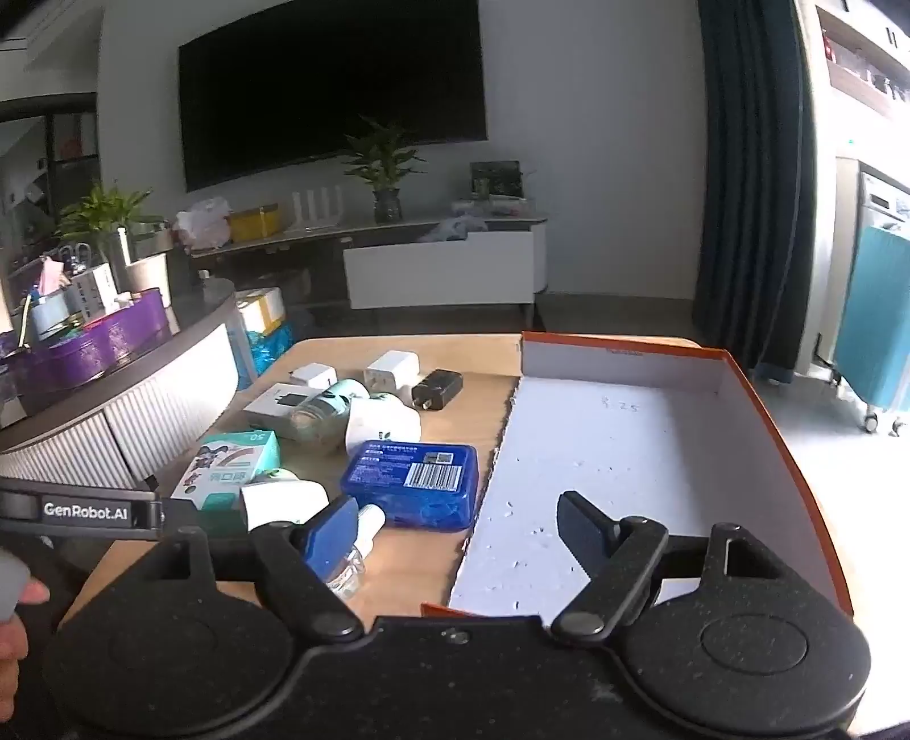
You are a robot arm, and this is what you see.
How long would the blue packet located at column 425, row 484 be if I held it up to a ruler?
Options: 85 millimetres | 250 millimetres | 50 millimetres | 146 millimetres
85 millimetres
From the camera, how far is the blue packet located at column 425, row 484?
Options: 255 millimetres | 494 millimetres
255 millimetres
